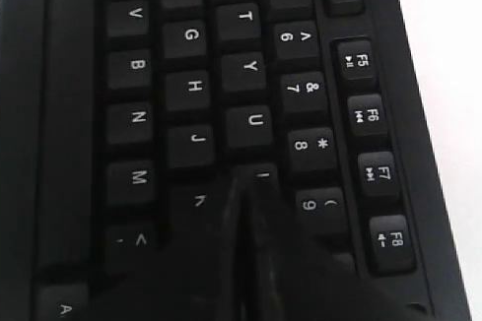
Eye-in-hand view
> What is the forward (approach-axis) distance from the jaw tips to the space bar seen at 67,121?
4.4 centimeters
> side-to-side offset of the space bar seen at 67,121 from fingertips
left 5.5 centimeters
